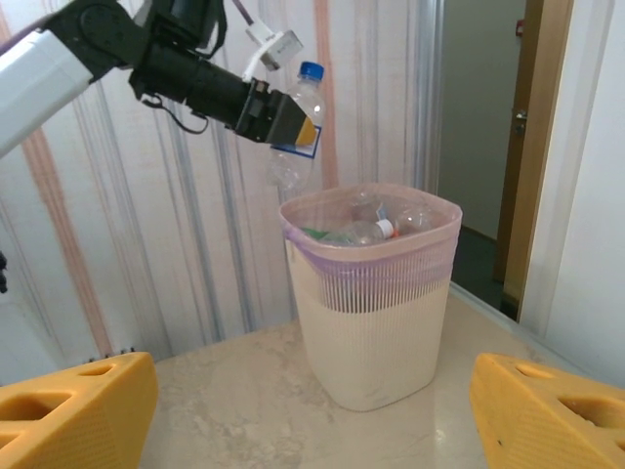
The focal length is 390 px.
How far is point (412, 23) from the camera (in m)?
0.801
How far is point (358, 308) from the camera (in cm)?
51.3
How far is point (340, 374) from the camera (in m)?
0.582
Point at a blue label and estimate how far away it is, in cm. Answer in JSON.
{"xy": [303, 150], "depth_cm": 48.0}
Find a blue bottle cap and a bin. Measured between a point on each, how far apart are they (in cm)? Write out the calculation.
Blue bottle cap: pixel (311, 70), depth ≈ 47.0 cm
Bin: pixel (372, 300), depth ≈ 50.9 cm
Offset in the image plane ≈ 29.9 cm
Depth offset = 50.9 − 47.0 = 3.9 cm
Total distance = √(offset in the image plane² + depth offset²) = √(29.9² + 3.9²) = 30.2 cm
